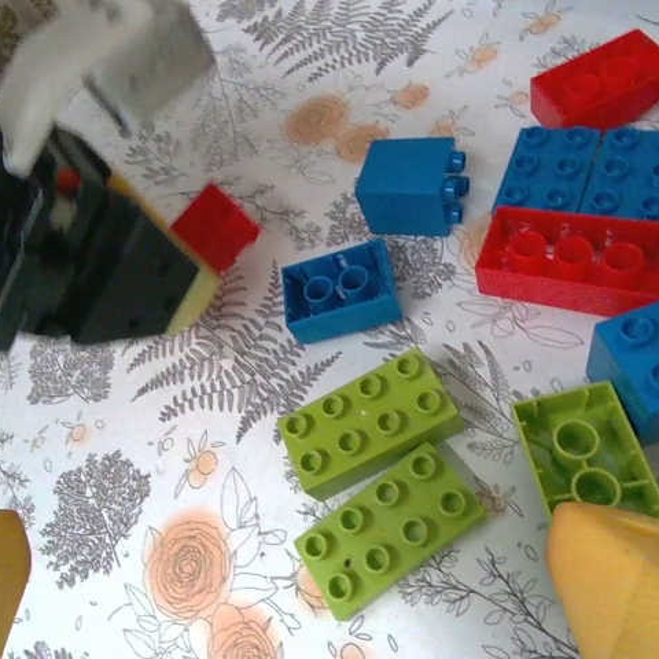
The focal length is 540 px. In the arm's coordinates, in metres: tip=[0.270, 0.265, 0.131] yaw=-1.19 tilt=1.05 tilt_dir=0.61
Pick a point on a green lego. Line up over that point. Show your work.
Green lego: pixel (352, 433)
Where the gripper would land: (410, 598)
Offset right in the image ≈ -0.009 m
Offset up in the image ≈ 0.053 m
Image right, in the arm's axes = (cos(yaw), sin(yaw)) = (cos(-1.19), sin(-1.19)) = (0.372, -0.928)
Image up, in the arm's axes = (-sin(yaw), cos(yaw)) = (0.928, 0.372)
Move = offset right × image right + offset up × image up = -0.009 × (0.372, -0.928) + 0.053 × (0.928, 0.372) = (0.046, 0.028) m
New position = tip + move = (0.270, 0.265) + (0.046, 0.028) = (0.316, 0.293) m
Distance to move = √(0.046² + 0.028²) = 0.054 m
Already lined up (within 0.02 m)? 0.054 ≥ 0.02, so no
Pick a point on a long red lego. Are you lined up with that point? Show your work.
Long red lego: pixel (589, 264)
Where the gripper would land: (410, 598)
Offset right in the image ≈ 0.085 m
Offset up in the image ≈ 0.103 m
Image right, in the arm's axes = (cos(yaw), sin(yaw)) = (cos(-1.19), sin(-1.19)) = (0.372, -0.928)
Image up, in the arm's axes = (-sin(yaw), cos(yaw)) = (0.928, 0.372)
Move = offset right × image right + offset up × image up = 0.085 × (0.372, -0.928) + 0.103 × (0.928, 0.372) = (0.127, -0.041) m
New position = tip + move = (0.270, 0.265) + (0.127, -0.041) = (0.397, 0.224) m
Distance to move = √(0.127² + (-0.041)²) = 0.133 m
Lined up (within 0.02 m)? 0.133 ≥ 0.02, so no
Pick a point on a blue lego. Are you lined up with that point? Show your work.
Blue lego: pixel (339, 294)
Where the gripper would land: (410, 598)
Offset right in the image ≈ -0.010 m
Offset up in the image ≈ 0.123 m
Image right, in the arm's axes = (cos(yaw), sin(yaw)) = (cos(-1.19), sin(-1.19)) = (0.372, -0.928)
Image up, in the arm's axes = (-sin(yaw), cos(yaw)) = (0.928, 0.372)
Move = offset right × image right + offset up × image up = -0.010 × (0.372, -0.928) + 0.123 × (0.928, 0.372) = (0.110, 0.055) m
New position = tip + move = (0.270, 0.265) + (0.110, 0.055) = (0.380, 0.320) m
Distance to move = √(0.110² + 0.055²) = 0.123 m
Lined up (within 0.02 m)? 0.123 ≥ 0.02, so no
